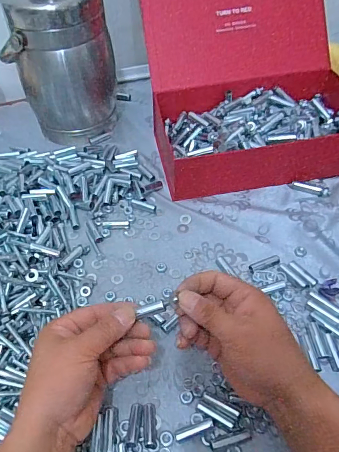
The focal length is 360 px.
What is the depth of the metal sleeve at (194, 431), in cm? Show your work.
Opposite edges: (175, 438), (213, 422)
Physical size: about 4.0 cm
Size in the image = sqrt((213 - 175)^2 + (438 - 422)^2) = 41 px
Distance from the camera = focal length * physical size / size in the image = 360 * 4.0 / 41 = 35.1 cm
